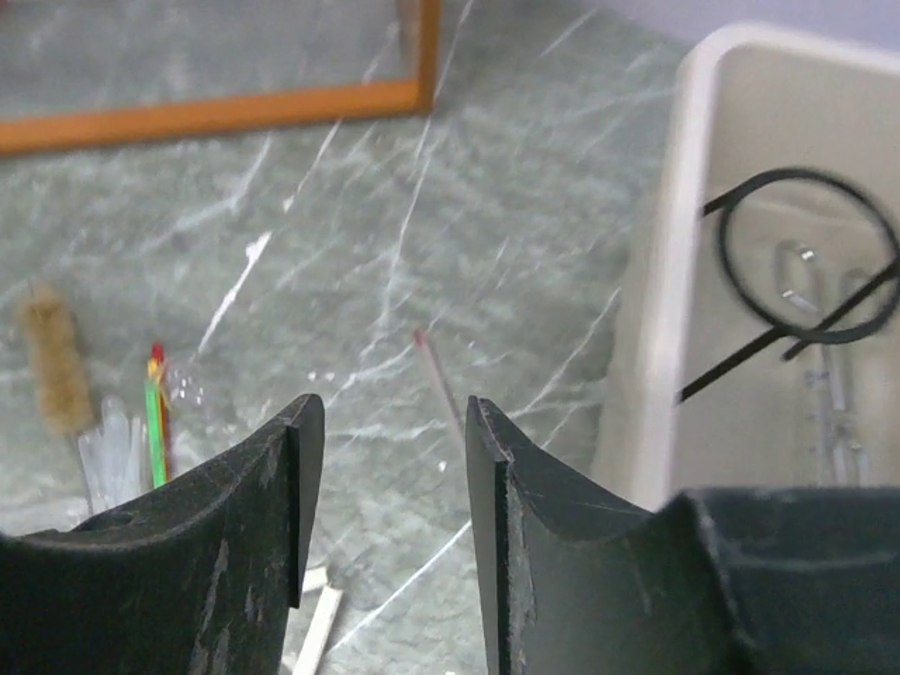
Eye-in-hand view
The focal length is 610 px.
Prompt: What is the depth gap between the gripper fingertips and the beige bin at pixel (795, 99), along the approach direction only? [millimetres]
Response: 190 mm more.

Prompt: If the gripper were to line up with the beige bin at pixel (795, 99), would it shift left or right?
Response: The answer is right.

